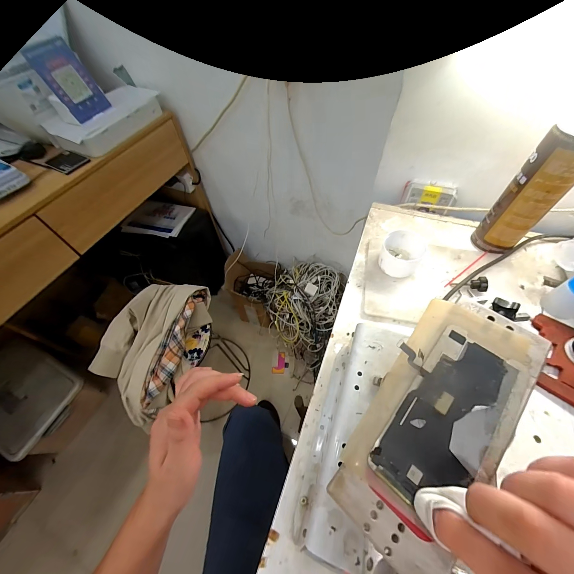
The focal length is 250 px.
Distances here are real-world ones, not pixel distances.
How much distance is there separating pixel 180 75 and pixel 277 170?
379mm

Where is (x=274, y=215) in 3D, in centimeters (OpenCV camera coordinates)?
(-4.6, -26.5, 94.2)

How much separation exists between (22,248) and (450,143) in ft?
3.069

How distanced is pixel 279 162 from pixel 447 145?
43.7 centimetres

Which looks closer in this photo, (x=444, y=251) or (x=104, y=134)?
(x=444, y=251)

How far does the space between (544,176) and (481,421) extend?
352 millimetres

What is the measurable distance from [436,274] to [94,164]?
0.807m

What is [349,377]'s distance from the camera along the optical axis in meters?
0.273

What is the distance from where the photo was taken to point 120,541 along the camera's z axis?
0.238 m

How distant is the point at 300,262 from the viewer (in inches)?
43.42

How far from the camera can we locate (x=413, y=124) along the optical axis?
0.438 meters

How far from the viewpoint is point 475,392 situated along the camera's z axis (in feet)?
0.626

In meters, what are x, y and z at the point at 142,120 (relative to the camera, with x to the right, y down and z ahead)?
(-0.386, -0.443, 0.677)

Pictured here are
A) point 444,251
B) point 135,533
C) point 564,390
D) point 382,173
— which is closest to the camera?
point 135,533

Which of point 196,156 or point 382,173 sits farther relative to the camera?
point 196,156

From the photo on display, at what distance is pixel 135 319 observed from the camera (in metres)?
0.682

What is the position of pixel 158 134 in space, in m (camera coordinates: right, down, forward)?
(-0.380, -0.448, 0.747)

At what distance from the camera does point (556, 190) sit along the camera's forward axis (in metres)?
0.342

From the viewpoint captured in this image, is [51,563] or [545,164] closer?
[545,164]

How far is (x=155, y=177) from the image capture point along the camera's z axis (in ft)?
2.672

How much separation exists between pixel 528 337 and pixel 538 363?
2.2 centimetres

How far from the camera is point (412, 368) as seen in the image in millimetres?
206

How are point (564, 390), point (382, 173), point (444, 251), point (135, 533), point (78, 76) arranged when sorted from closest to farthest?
point (135, 533), point (564, 390), point (444, 251), point (382, 173), point (78, 76)
